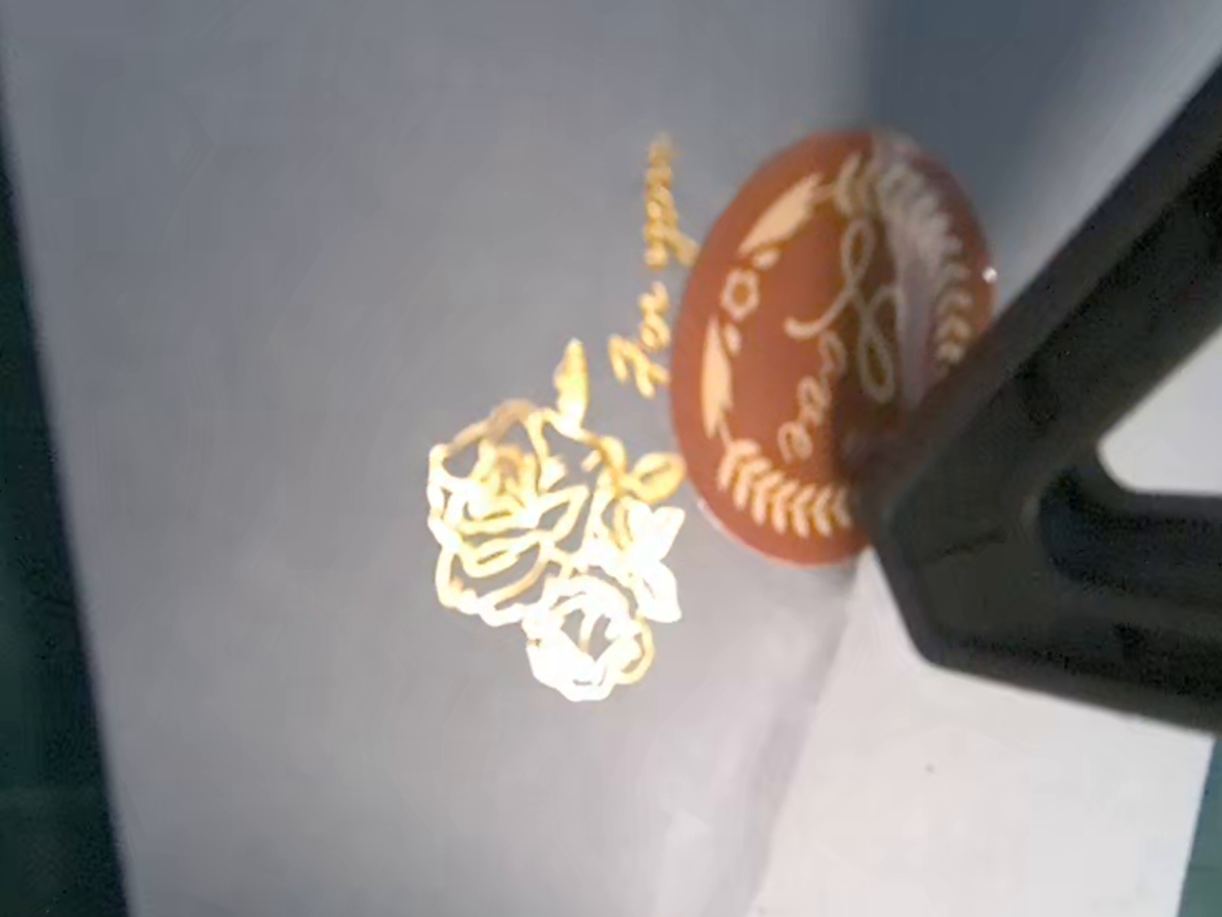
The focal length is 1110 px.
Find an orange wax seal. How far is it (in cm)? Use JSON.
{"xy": [837, 301], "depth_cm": 8.2}
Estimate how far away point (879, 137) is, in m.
0.080
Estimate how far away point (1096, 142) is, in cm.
9.1
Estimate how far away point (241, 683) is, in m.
0.069
